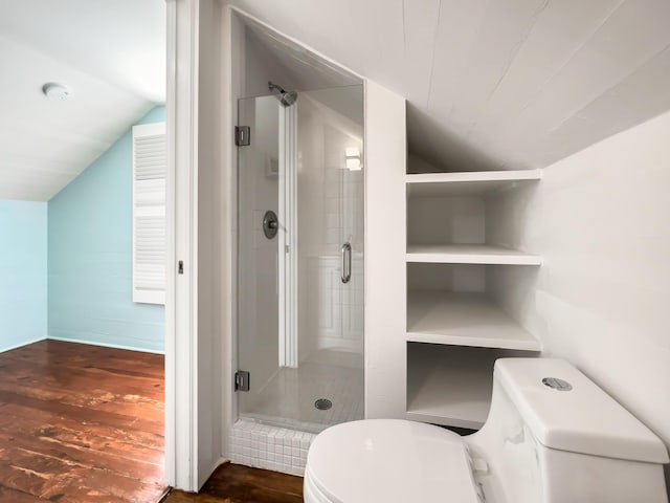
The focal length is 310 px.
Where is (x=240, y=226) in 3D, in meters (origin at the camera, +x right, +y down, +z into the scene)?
(-0.46, -0.12, 1.50)

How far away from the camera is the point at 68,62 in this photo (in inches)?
78.9

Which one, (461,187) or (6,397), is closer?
(461,187)

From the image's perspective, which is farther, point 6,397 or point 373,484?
point 6,397

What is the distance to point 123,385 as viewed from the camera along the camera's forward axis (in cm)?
220

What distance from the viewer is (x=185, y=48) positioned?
126 cm

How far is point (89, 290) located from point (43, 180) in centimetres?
108

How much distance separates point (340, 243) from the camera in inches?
56.9

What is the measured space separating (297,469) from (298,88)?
76.3 inches

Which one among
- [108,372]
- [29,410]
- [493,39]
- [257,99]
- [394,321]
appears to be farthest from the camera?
[108,372]

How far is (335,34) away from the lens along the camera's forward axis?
1102mm

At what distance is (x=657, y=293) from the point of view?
2.01ft

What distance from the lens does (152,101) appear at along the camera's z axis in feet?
8.70

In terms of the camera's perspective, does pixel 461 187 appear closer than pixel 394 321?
No

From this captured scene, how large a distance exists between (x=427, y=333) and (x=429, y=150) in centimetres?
109

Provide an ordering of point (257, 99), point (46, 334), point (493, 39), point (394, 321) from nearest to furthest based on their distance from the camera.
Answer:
point (493, 39), point (394, 321), point (257, 99), point (46, 334)

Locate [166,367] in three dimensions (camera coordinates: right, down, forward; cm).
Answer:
(-71, 49, 131)

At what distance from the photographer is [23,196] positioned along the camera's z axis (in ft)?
9.39

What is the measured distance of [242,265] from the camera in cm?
151

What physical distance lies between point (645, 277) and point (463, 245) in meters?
1.18

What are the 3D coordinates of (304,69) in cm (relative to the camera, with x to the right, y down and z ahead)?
(-16, -95, 161)

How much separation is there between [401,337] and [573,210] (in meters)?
0.73

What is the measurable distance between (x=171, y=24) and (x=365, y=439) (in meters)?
1.70
